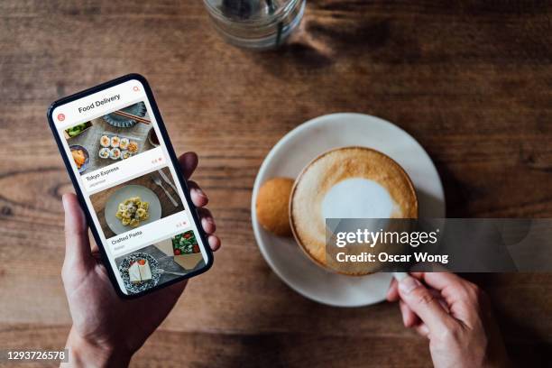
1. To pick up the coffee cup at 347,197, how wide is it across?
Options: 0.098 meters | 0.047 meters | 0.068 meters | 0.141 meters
0.098 meters
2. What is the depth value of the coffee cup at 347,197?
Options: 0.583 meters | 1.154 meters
0.583 meters
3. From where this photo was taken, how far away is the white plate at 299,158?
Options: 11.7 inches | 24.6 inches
24.6 inches
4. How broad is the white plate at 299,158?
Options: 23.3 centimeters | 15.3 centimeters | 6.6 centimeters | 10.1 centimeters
15.3 centimeters
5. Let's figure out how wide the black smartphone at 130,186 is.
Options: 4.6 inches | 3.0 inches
3.0 inches
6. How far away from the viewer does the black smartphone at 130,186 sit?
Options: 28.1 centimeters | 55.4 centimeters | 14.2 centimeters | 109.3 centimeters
55.4 centimeters
